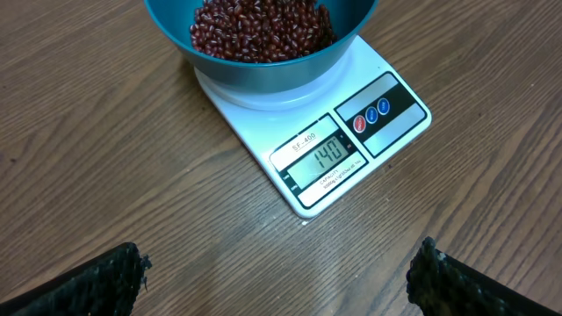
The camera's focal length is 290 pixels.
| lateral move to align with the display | right 4.0 centimeters |
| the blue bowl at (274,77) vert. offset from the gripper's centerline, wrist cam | up 3.7 centimeters |
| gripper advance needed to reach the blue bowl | 12.1 centimeters |
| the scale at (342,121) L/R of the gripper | right |
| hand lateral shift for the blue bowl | left 0.5 centimeters |
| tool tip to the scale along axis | 16.6 centimeters |
